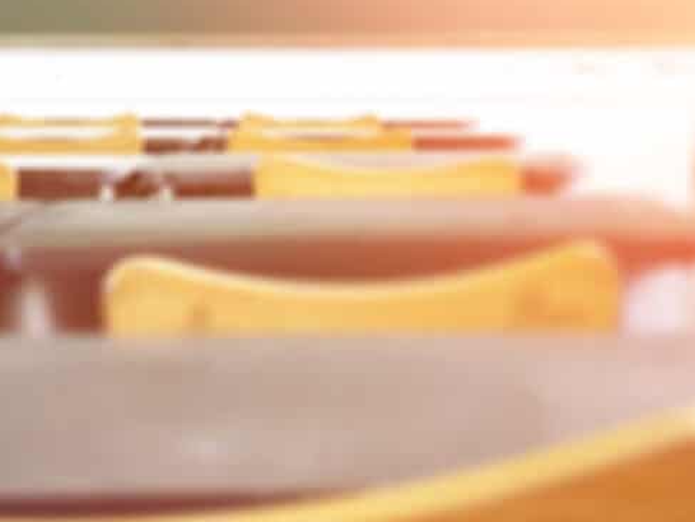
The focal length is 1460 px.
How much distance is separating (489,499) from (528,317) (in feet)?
1.88

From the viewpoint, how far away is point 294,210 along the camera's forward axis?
3.68 ft

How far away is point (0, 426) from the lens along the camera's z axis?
62cm

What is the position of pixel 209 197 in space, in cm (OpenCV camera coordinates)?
(-10, -5, 108)

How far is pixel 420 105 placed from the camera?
1124 mm

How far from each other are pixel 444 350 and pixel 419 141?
13.1 inches

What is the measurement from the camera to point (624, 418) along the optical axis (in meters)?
0.69

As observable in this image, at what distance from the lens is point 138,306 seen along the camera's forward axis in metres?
0.93

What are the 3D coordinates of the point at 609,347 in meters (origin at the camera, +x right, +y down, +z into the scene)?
(0.14, 0.05, 0.85)

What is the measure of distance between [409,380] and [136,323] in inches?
10.0

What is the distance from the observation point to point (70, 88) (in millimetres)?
959

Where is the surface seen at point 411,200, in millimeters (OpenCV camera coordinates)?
(52, -52, 1248)

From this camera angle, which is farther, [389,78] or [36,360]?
[389,78]

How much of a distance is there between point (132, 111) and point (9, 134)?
84mm

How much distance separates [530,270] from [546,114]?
0.36 metres

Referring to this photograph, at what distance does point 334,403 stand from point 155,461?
0.13 metres

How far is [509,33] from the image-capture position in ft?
4.84

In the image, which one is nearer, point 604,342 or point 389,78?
point 604,342

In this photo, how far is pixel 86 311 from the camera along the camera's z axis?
1139 millimetres

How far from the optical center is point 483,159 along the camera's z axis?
117 cm
